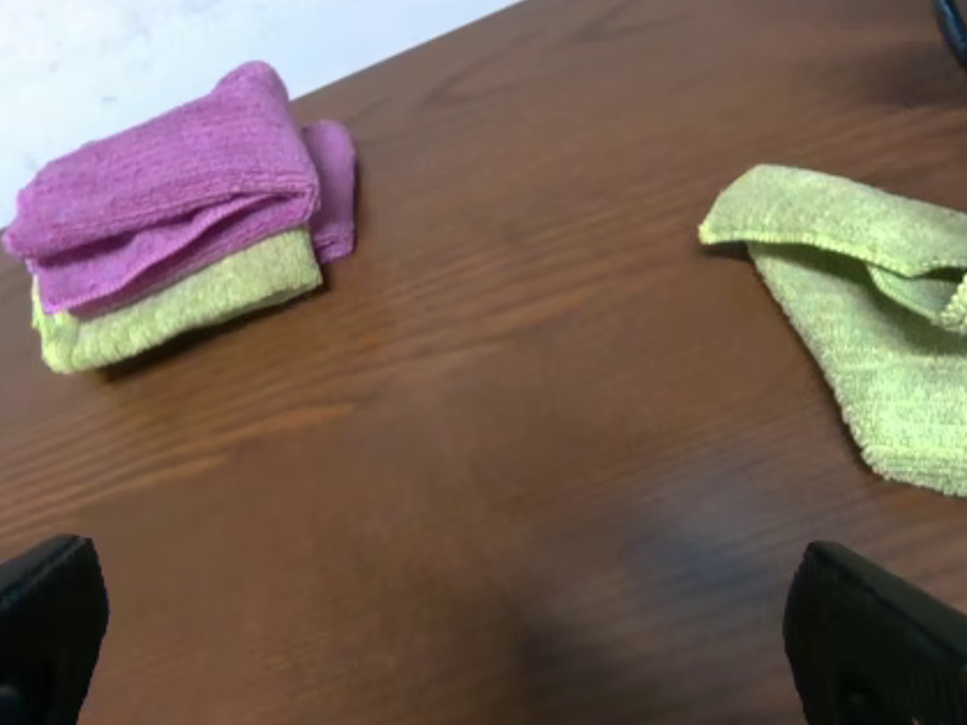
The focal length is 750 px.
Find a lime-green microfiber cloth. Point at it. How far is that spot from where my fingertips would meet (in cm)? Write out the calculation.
Where the fingertips would meet: pixel (430, 576), depth ≈ 9.5 cm
Lime-green microfiber cloth: pixel (264, 275), depth ≈ 37.7 cm
Ahead = object depth - fingertip depth = 37.7 - 9.5 = 28.2 cm
Right of the fingertips ≈ -8.6 cm
Down from the fingertips ≈ -5.1 cm
Distance = sqrt(ahead^2 + right^2 + down^2) = sqrt(28.2^2 + (-8.6)^2 + (-5.1)^2) = 29.9 cm
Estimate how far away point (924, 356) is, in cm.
25.3
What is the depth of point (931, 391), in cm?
24.4
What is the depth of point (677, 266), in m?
0.33
